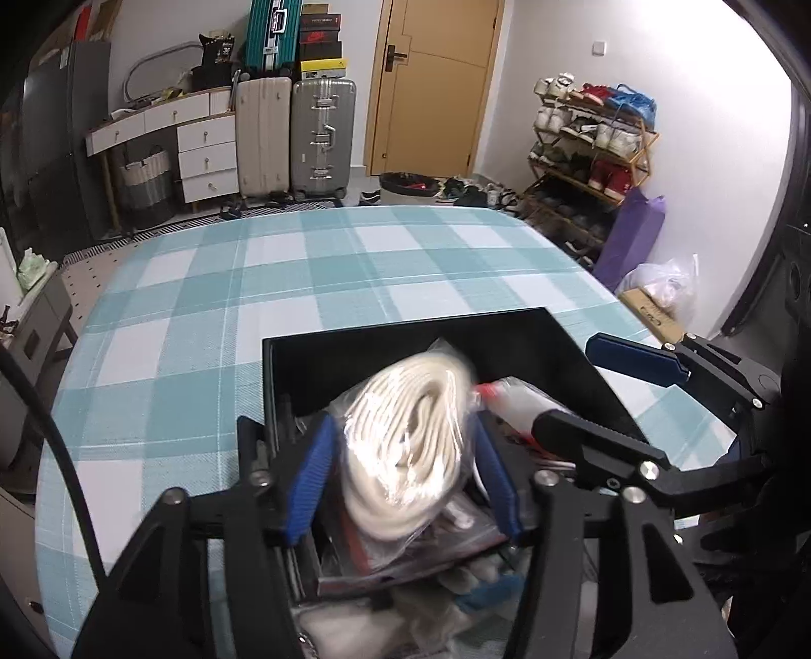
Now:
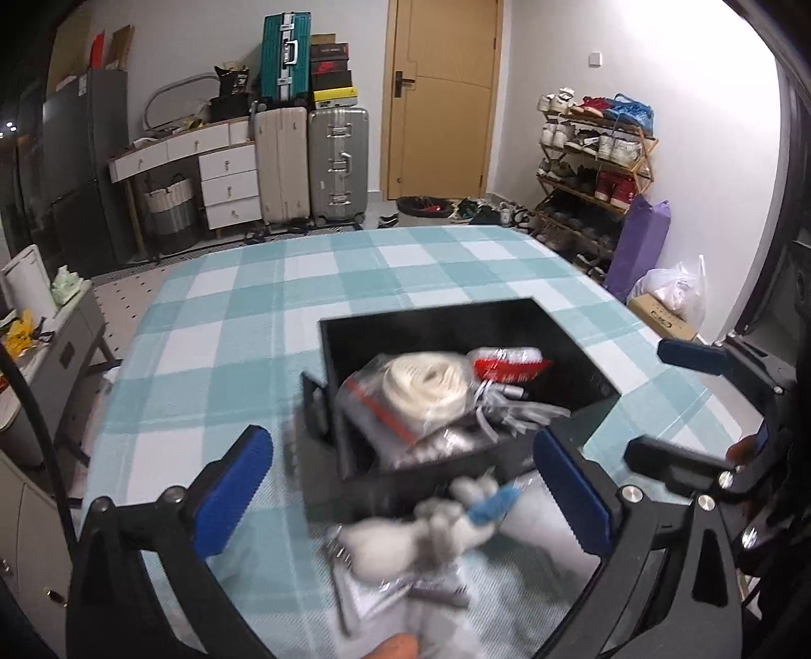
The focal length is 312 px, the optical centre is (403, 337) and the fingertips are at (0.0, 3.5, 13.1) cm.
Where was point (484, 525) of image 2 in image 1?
[478, 612]
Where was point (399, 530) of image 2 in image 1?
[372, 620]
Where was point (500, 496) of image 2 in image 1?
[499, 586]
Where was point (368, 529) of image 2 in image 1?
[334, 621]
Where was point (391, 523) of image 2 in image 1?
[361, 611]
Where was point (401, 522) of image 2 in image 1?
[374, 609]
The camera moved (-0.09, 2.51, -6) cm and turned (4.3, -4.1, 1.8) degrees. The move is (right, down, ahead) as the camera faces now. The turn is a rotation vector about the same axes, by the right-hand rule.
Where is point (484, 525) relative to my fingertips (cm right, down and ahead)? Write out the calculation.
Match in image 1: (478, 612)
Lens distortion: too large to triangulate
Estimated depth ~ 14.5 cm
Right of the camera ~ 4.5 cm
Down from the camera ~ 10.4 cm
Offset = (right, down, depth) - fingertips = (4.5, 10.4, 14.5) - (0.0, 3.5, 13.1) = (4.5, 6.9, 1.4) cm
Between the fingers? no
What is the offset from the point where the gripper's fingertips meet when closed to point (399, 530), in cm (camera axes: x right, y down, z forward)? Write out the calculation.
Match in image 1: (372, 620)
Lens distortion: too large to triangulate
Estimated depth ~ 14.2 cm
Right of the camera ~ -0.2 cm
Down from the camera ~ 10.2 cm
Offset = (right, down, depth) - fingertips = (-0.2, 10.2, 14.2) - (0.0, 3.5, 13.1) = (-0.2, 6.7, 1.1) cm
Between the fingers? no
